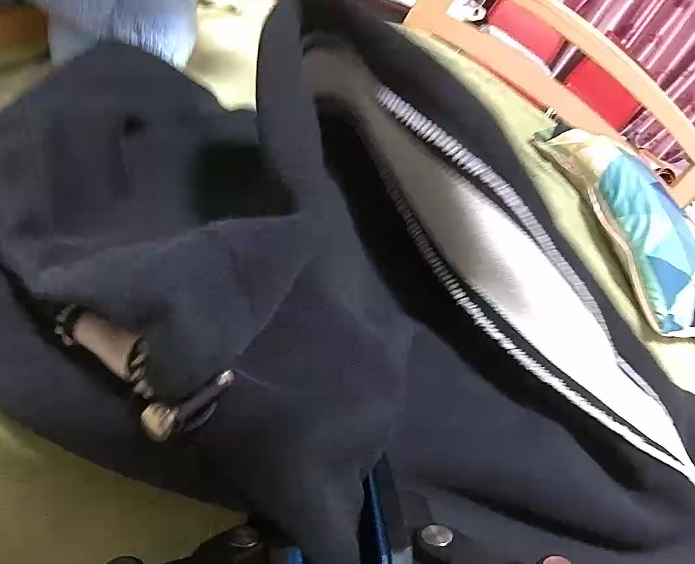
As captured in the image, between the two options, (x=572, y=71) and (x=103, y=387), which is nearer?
(x=103, y=387)

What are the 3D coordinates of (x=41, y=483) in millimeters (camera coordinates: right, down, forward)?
(-94, 56, 83)

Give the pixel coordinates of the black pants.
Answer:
(188, 272)

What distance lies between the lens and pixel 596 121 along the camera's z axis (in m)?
0.66

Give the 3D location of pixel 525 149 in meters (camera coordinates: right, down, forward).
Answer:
(0.245, -0.195, 0.499)

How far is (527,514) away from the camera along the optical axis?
128 millimetres

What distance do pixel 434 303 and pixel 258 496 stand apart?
0.353ft

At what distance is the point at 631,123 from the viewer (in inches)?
59.91

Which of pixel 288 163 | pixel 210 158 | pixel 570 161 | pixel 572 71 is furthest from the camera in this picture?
pixel 572 71

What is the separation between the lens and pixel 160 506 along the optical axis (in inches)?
3.79

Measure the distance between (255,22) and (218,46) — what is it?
0.503ft

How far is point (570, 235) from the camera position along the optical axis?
1.222 ft

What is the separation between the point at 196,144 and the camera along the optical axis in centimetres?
18.2

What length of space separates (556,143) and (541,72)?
27.8 cm

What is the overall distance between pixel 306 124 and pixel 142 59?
180 mm

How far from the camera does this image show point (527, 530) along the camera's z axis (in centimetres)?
12.7

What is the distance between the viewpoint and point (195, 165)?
0.565ft
